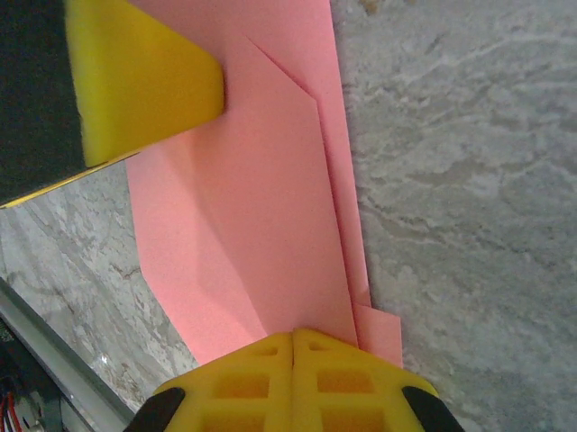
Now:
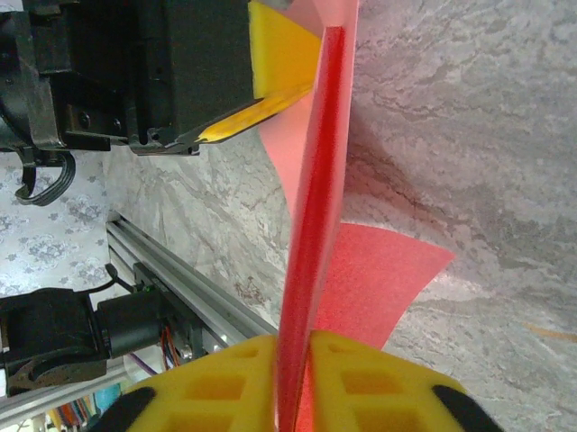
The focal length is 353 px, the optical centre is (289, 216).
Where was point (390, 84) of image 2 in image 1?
[361, 163]
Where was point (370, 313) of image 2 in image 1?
out of view
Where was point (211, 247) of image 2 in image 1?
[69, 305]
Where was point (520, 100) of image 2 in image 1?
out of view
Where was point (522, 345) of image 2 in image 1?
out of view
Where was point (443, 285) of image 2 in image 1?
out of view
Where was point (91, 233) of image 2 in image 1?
out of view
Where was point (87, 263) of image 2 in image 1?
out of view
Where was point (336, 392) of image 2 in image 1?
on the gripper
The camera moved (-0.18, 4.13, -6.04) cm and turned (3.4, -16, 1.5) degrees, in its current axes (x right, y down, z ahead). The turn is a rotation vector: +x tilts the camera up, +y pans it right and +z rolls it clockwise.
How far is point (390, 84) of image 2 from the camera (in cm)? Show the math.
Same point in image 1: (361, 163)
Lens distortion: small
With the camera's turn undone = (361, 163) rotated by (-3.4, 16, -1.5) degrees = (471, 177)
Shift in y = 177 - 84 = 93 px
Pixels from centre = 177 - 216 = -39 px
Depth = (focal length * move down - pixels from centre * move ahead) / shift = (353 * 4.13 - (-39) * (-6.04)) / 93 = (1457.89 - 235.56) / 93 = 1222.33 / 93 = 13.1 cm
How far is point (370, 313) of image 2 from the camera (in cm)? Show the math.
Same point in image 1: out of view, so can't triangulate
Estimated depth: about 14.9 cm
